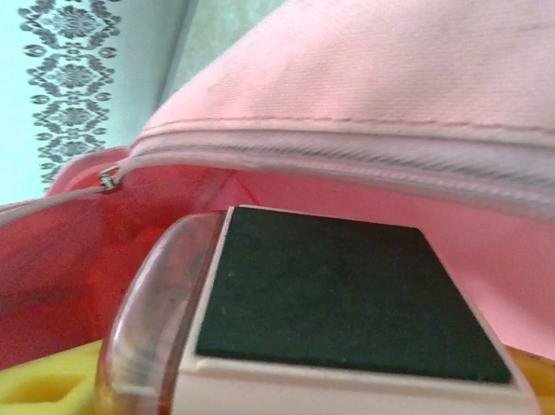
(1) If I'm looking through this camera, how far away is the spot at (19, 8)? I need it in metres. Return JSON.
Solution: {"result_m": 0.265}
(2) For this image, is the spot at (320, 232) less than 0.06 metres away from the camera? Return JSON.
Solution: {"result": false}
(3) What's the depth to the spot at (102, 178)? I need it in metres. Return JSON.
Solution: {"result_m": 0.177}
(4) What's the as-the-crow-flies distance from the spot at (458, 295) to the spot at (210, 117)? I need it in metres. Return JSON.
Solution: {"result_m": 0.075}
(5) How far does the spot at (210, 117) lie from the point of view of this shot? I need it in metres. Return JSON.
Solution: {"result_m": 0.102}
